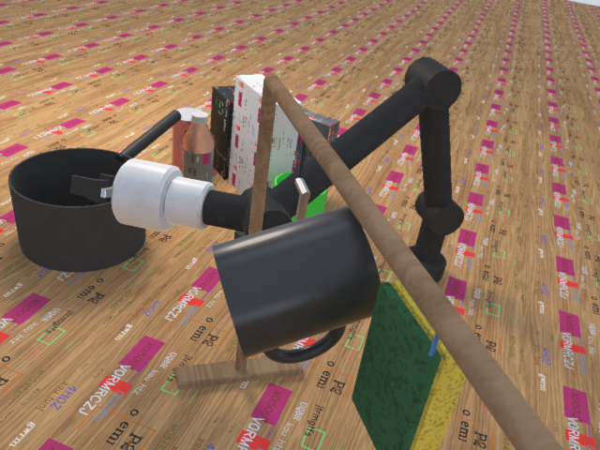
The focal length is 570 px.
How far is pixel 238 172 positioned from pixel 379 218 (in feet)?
2.710

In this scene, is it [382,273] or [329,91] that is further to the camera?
[329,91]

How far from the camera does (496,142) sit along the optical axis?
1575 millimetres

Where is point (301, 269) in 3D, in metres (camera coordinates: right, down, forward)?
(0.001, 0.026, 0.338)

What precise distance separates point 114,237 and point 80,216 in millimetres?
67

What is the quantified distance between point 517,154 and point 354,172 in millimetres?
518

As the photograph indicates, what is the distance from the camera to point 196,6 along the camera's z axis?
101.23 inches

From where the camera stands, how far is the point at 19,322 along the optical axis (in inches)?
29.87

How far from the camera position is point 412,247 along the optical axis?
0.981m

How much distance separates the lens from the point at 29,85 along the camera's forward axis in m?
1.484

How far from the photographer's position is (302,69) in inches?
76.07

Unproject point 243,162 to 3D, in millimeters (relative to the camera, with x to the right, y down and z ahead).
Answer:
(-109, -120, 1098)

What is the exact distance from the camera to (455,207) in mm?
885

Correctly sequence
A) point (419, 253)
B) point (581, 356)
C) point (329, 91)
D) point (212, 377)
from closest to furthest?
point (212, 377), point (581, 356), point (419, 253), point (329, 91)

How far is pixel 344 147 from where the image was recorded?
2.325ft

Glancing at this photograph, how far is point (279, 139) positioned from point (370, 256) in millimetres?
681

